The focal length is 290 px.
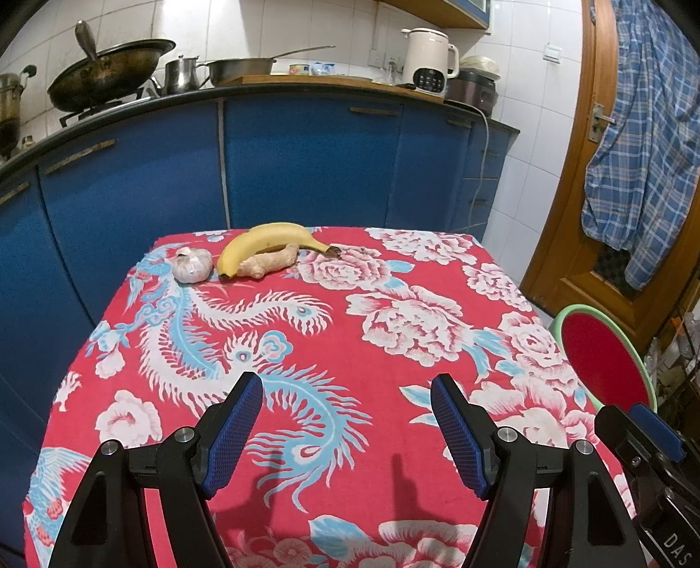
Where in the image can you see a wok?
(108,81)

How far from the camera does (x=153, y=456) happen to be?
5.9cm

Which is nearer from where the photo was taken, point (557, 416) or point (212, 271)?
point (557, 416)

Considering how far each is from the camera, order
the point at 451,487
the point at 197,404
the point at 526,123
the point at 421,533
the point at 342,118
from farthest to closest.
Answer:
the point at 526,123 > the point at 342,118 > the point at 197,404 > the point at 451,487 > the point at 421,533

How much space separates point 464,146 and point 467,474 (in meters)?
1.080

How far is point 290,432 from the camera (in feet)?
0.611

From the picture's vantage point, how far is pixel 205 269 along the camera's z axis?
0.314m

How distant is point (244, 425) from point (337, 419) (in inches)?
4.99

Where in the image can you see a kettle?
[428, 57]

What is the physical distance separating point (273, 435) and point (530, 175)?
1.420 metres

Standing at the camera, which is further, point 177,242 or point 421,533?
point 177,242

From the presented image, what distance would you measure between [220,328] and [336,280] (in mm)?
147

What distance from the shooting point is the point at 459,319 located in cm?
30.4

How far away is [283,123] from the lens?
0.517 meters

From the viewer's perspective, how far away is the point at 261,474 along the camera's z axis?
156 millimetres

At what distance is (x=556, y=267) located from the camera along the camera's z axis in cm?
109.2

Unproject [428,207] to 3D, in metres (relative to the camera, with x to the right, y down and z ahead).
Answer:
(0.277, -0.274, 0.966)

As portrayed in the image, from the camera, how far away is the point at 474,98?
0.978 meters

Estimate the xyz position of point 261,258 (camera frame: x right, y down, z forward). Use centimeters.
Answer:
(-10.7, -3.1, 33.4)
